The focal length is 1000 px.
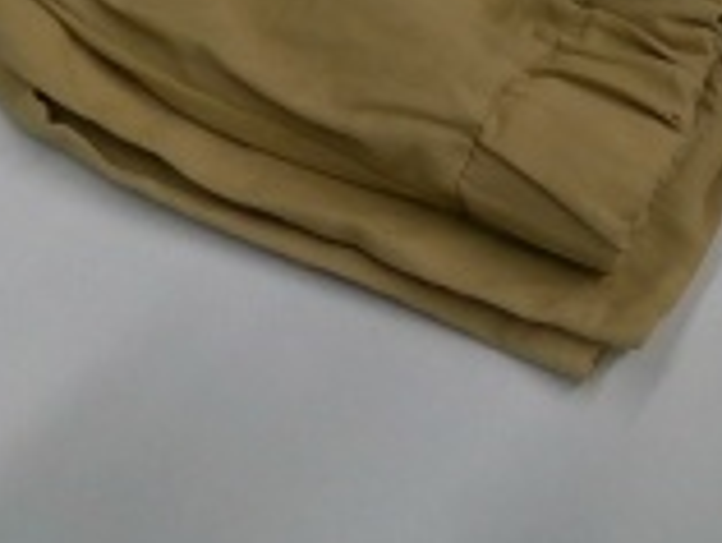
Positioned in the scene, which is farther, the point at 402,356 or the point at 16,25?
the point at 16,25

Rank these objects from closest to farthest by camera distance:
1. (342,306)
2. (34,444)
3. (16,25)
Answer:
1. (34,444)
2. (342,306)
3. (16,25)

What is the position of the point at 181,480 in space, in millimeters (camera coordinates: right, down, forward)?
(-36, 42, 202)

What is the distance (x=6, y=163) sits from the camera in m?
0.251

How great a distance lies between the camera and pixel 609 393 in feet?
0.702

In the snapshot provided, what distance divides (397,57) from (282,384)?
78mm

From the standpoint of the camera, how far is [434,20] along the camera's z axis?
23.4cm

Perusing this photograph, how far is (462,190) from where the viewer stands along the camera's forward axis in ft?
0.717

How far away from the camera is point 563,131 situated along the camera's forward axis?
0.696 ft

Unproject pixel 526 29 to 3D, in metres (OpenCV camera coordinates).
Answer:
(0.042, -0.061, 0.251)

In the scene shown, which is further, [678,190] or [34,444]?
[678,190]

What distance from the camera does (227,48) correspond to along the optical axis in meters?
0.241

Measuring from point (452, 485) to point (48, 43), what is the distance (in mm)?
147

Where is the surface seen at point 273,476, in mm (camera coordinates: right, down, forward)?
(-18, 41, 203)

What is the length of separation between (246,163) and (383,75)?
0.040 m

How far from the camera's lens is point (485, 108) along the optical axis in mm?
215

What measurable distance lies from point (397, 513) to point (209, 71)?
11.3cm

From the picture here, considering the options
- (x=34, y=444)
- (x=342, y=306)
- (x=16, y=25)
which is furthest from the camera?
(x=16, y=25)

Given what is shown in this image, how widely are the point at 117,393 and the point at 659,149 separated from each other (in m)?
0.126

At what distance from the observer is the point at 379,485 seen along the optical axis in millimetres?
202

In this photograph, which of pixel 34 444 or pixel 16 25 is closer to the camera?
pixel 34 444

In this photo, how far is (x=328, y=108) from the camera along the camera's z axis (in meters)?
0.228

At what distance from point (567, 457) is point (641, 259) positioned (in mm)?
48
